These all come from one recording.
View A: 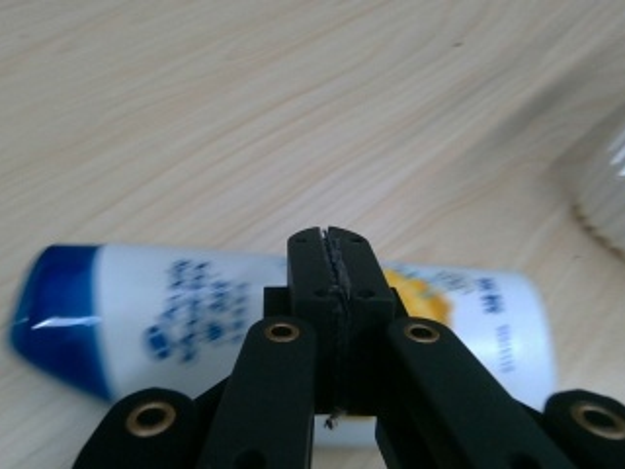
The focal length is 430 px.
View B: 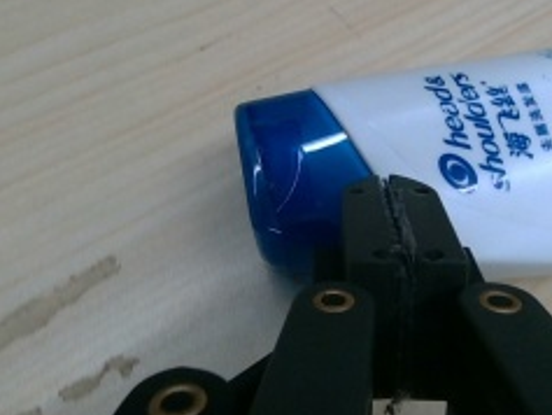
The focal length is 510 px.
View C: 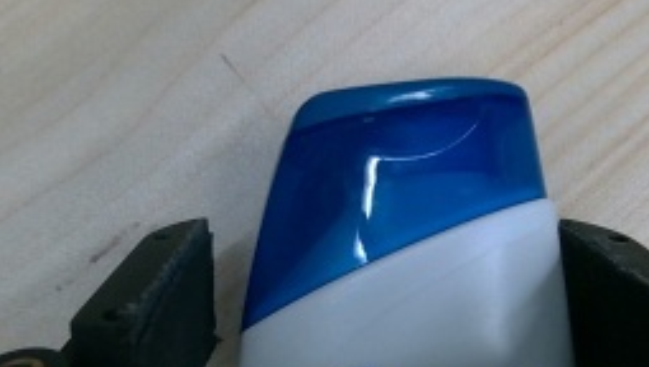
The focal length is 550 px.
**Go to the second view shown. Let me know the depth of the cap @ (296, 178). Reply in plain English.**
The distance from the camera to the cap @ (296, 178) is 4 inches.

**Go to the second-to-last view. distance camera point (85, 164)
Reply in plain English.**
Point (85, 164) appears at a camera distance of 6 inches.

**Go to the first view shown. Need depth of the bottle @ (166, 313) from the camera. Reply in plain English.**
The bottle @ (166, 313) is at a depth of 5 inches.

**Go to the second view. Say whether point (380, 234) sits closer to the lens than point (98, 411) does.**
Yes.

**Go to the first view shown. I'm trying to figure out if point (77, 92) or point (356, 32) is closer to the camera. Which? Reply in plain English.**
Between point (77, 92) and point (356, 32), the lens is nearest to point (77, 92).

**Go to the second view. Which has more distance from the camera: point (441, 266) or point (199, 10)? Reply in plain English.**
Comparing point (199, 10) with point (441, 266), the object at greater depth is point (199, 10).

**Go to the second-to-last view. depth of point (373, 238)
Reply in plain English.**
Point (373, 238) lies at roughly 3 inches from the camera.

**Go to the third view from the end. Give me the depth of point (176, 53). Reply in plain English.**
The distance between the lens and point (176, 53) is 10 inches.

